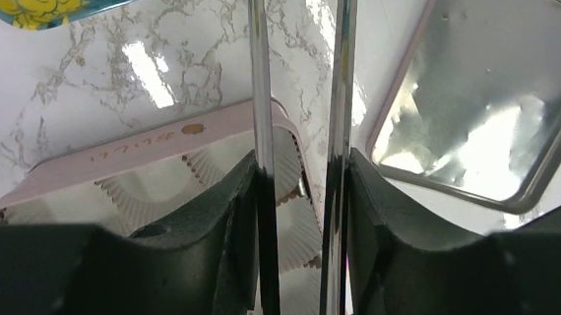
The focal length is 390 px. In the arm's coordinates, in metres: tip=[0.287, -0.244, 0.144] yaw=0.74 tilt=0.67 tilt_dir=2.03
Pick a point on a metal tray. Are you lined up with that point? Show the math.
Metal tray: at (506, 69)
Where the gripper would land, going straight down: (265, 90)
Gap right in the picture ≈ 0.199 m
Gap up in the picture ≈ 0.009 m
Picture right, in the arm's axes = (cos(yaw), sin(yaw)) = (cos(0.74), sin(0.74)) = (0.738, 0.674)
Picture up, in the arm's axes = (-sin(yaw), cos(yaw)) = (-0.674, 0.738)
Move = gap right · picture right + gap up · picture up = 0.199 · (0.738, 0.674) + 0.009 · (-0.674, 0.738) = (0.141, 0.141) m
Target = tip + move = (0.287, -0.244) + (0.141, 0.141) = (0.428, -0.103) m
Length of the move = √(0.141² + 0.141²) = 0.199 m
Lined up (within 0.02 m)? 0.199 ≥ 0.02, so no
